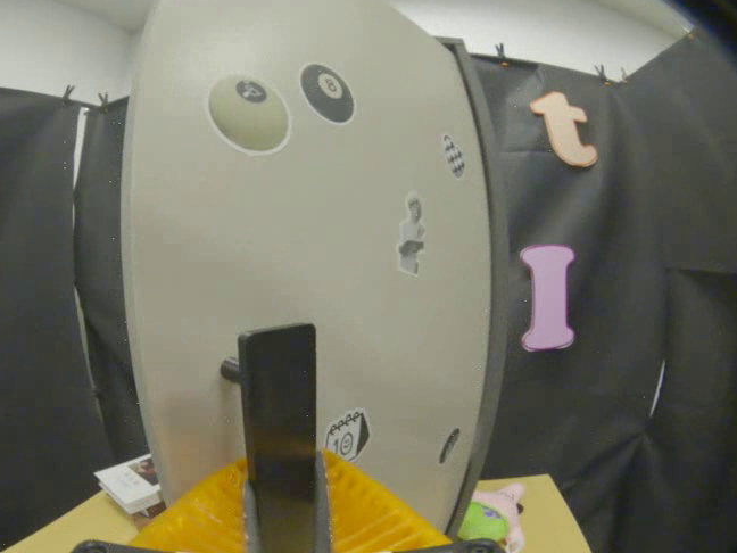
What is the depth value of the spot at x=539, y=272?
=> 88.0 centimeters
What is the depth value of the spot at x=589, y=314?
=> 86.2 centimeters
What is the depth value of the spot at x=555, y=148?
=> 86.6 centimeters
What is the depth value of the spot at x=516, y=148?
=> 88.3 centimeters
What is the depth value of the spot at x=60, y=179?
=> 85.2 centimeters
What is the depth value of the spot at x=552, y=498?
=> 66.6 centimeters
